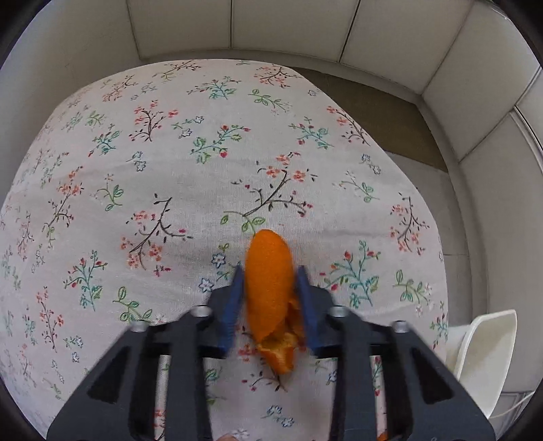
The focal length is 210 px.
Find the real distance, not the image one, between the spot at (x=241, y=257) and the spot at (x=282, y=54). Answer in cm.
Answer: 80.1 cm.
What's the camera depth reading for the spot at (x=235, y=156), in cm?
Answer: 15.3 cm.
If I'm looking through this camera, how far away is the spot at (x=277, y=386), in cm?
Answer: 10.2 cm.
